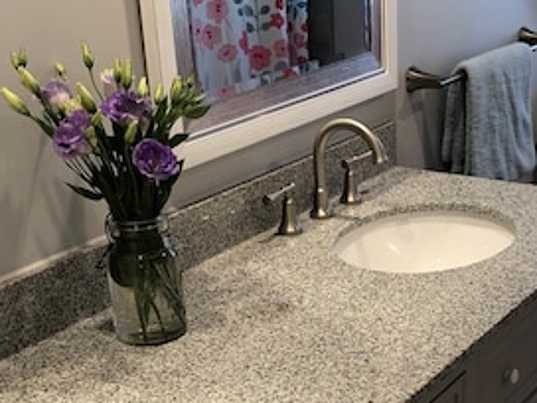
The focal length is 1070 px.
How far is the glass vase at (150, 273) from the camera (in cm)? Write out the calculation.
Opposite edges: (136, 222), (150, 346)
Physical size: about 16.4 cm
Size in pixels = sqrt((150 - 136)^2 + (346 - 222)^2) = 125 px
Depth = focal length * physical size / size in pixels = 1070 * 16.4 / 125 = 140.4 cm
